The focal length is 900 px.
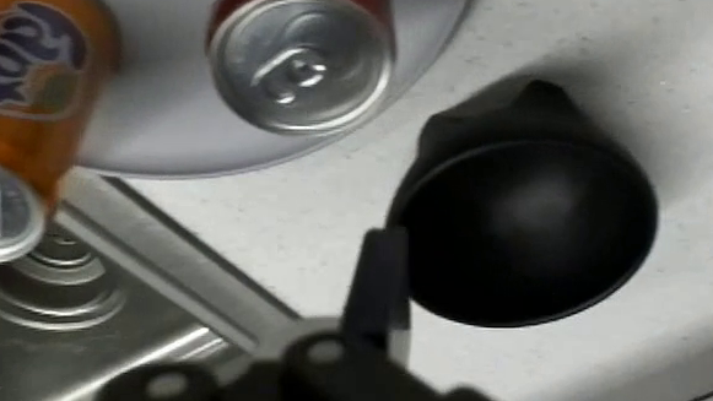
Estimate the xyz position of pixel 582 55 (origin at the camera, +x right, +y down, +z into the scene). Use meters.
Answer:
(0.103, -0.066, 0.395)

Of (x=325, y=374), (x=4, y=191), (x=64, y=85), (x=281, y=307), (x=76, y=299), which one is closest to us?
(x=325, y=374)

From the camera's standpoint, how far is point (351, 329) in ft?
0.402

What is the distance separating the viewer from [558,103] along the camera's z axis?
1.298ft

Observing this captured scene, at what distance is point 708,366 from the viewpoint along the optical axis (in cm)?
56.3

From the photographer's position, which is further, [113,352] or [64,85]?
[113,352]

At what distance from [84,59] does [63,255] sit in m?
0.394

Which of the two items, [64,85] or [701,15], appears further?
[701,15]

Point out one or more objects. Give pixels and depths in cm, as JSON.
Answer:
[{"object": "black bowl", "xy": [534, 231], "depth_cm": 44.2}]

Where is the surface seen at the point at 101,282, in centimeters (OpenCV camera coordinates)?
(-19.3, 6.2, 72.8)

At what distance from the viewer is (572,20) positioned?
383mm

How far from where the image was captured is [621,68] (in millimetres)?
400

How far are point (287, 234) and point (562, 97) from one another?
163 millimetres

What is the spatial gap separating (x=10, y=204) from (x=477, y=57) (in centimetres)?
19.8

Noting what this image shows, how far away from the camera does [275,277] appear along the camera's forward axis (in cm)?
50.1

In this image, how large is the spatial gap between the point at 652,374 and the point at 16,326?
0.480 metres

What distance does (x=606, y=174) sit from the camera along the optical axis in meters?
0.403

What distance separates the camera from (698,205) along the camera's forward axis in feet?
1.515
